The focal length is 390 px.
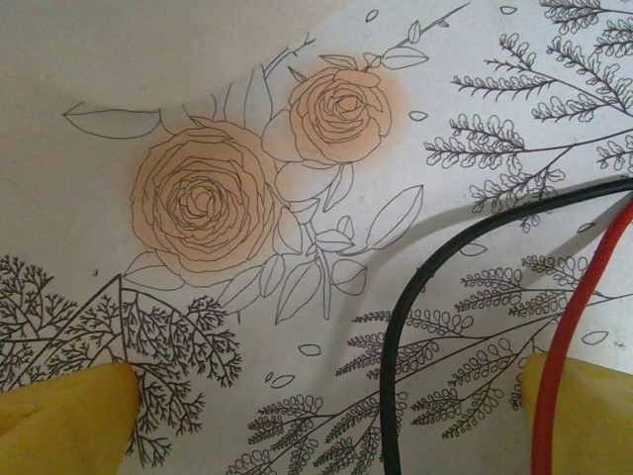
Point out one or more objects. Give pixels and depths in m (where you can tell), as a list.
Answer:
- thin black cable [396, 327]
- flower-printed tablecloth [219, 197]: 0.099 m

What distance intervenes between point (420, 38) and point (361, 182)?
4.2 centimetres

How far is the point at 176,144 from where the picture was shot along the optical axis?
10.0 centimetres

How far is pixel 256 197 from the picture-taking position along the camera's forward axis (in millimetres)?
99

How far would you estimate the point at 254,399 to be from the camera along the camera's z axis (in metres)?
0.095

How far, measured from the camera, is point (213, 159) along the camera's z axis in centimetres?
10.0

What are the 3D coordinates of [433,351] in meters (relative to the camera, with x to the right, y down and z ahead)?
(0.028, 0.028, 0.095)

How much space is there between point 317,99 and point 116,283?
0.070 m

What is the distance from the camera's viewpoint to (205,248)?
0.098 metres

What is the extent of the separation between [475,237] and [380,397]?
0.046 m

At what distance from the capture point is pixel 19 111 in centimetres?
10.2

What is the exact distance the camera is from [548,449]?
8.3cm

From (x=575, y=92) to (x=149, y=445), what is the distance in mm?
141

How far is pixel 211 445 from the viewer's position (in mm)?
94

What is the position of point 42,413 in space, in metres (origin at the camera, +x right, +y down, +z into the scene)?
(-0.050, 0.032, 0.069)
